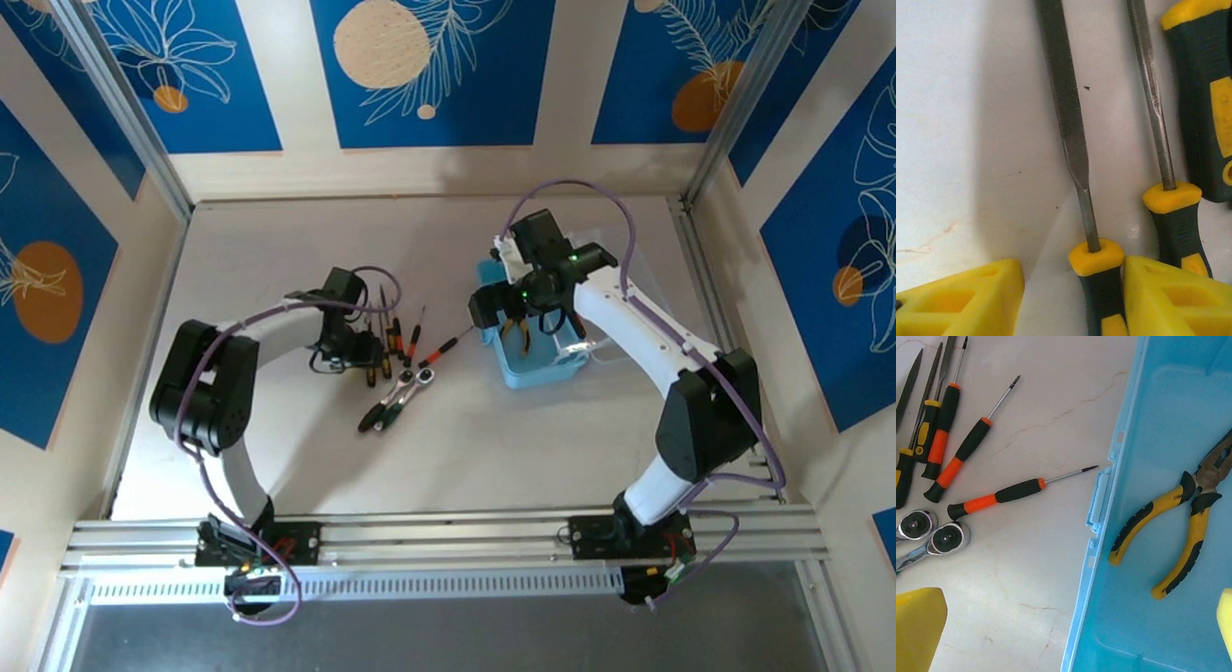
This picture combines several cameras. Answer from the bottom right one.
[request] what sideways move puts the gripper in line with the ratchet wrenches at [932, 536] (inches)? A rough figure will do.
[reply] Left 5 inches.
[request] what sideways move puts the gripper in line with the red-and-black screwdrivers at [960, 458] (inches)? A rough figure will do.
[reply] Left 4 inches.
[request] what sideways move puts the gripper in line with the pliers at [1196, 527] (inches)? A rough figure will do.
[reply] Right 4 inches.
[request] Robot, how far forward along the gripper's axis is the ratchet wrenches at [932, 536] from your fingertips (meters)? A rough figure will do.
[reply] 0.14 meters.
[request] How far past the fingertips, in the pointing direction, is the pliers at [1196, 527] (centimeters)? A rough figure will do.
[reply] 12 centimeters.
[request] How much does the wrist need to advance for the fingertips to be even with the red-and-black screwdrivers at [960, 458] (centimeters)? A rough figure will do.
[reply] 18 centimeters.
